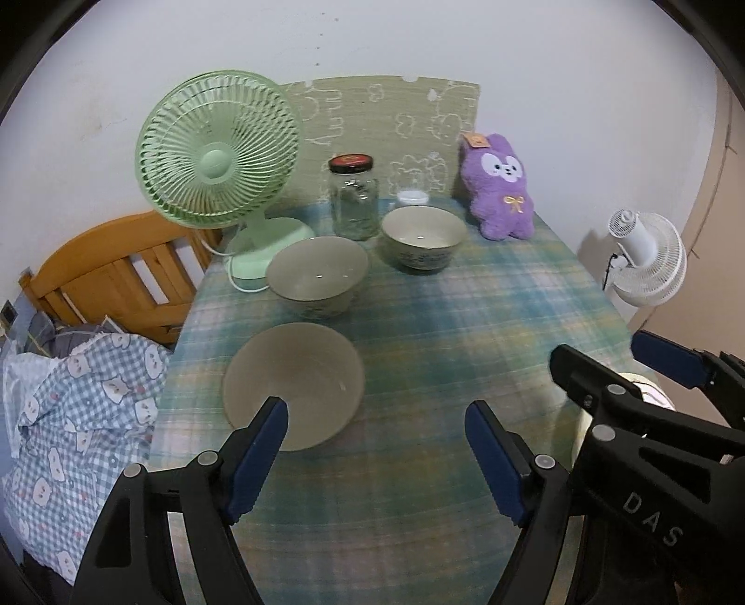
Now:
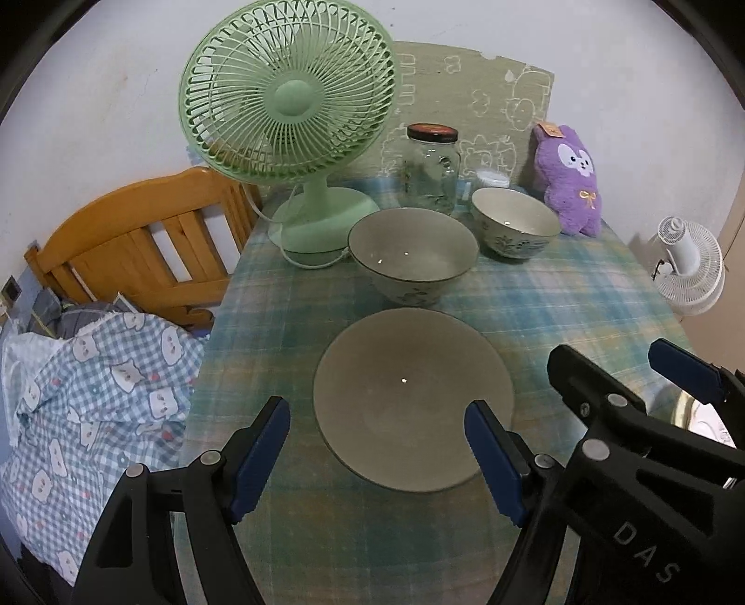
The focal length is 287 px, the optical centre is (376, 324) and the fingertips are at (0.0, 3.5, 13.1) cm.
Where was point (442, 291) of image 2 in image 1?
[337, 306]
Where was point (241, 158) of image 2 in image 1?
[183, 211]
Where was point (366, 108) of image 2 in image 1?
[273, 166]
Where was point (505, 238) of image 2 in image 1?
[408, 253]
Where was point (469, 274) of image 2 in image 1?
[377, 288]
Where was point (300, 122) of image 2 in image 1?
[222, 182]
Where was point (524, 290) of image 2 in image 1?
[431, 298]
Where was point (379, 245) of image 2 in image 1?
[292, 273]
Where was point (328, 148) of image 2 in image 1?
[248, 198]
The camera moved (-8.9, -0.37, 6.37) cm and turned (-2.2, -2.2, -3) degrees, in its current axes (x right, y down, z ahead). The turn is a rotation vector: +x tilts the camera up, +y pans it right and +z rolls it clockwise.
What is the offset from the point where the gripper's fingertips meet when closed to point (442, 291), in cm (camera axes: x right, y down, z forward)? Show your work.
Match in image 1: (337, 306)
Lens distortion: small
With the camera's turn undone = (337, 306) rotated by (2.2, 2.2, 3) degrees = (349, 293)
Parallax in x = 349 - 442 = -93 px
Pixels from centre = 349 - 376 = -27 px
Depth = (focal length * move right - pixels from centre * move ahead) / parallax = (287 * (-8.9) - (-27) * 6.37) / (-93) = (-2554.3 - (-171.99)) / (-93) = -2382.31 / (-93) = 25.6 cm
Right of the camera = (x - centre x) * depth / focal length = (442 - 376) * 25.6 / 287 = 5.9 cm
Down from the camera = (y - centre y) * depth / focal length = (291 - 324) * 25.6 / 287 = -2.9 cm
From the fingertips = (right, down, depth) - fingertips = (5.9, -2.9, 25.6) - (0.0, 3.5, 13.1) = (5.9, -6.4, 12.5) cm
Between the fingers? no
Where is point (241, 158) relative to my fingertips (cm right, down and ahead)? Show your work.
Match in image 1: (183, 211)
Lens distortion: too large to triangulate
Depth by eye ~ 21.8 cm
Right of the camera ~ -12.8 cm
Down from the camera ~ -15.8 cm
From the fingertips = (right, down, depth) - fingertips = (-12.8, -15.8, 21.8) - (0.0, 3.5, 13.1) = (-12.8, -19.3, 8.7) cm
Between the fingers? no
